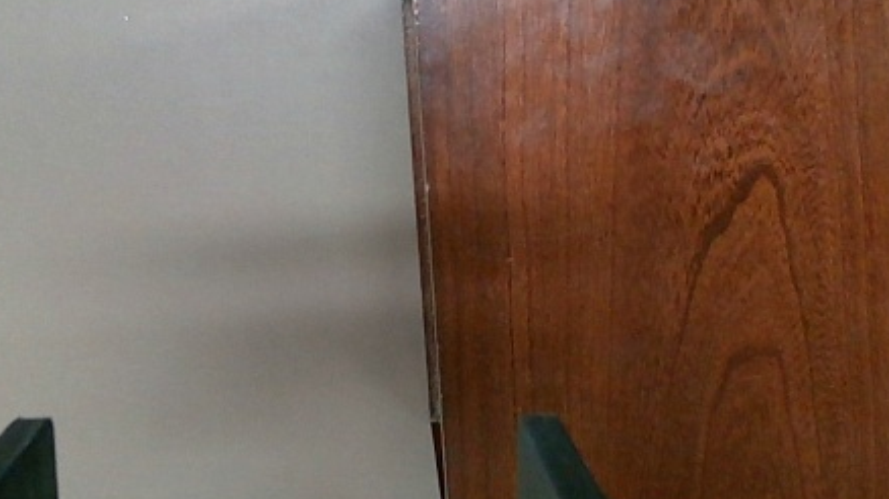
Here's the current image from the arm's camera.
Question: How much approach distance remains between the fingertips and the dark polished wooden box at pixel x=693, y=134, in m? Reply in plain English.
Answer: Along the gripper's pointing direction, the dark polished wooden box at pixel x=693, y=134 lies ahead of the fingertips by 0.206m.

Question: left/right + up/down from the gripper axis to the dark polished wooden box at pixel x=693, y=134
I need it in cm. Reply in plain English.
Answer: In gripper coordinates, pointing the fingers straight at the dark polished wooden box at pixel x=693, y=134 calls for a shift of 17.6cm to the right and 4.6cm up.

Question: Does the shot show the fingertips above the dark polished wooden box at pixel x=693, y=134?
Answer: No.

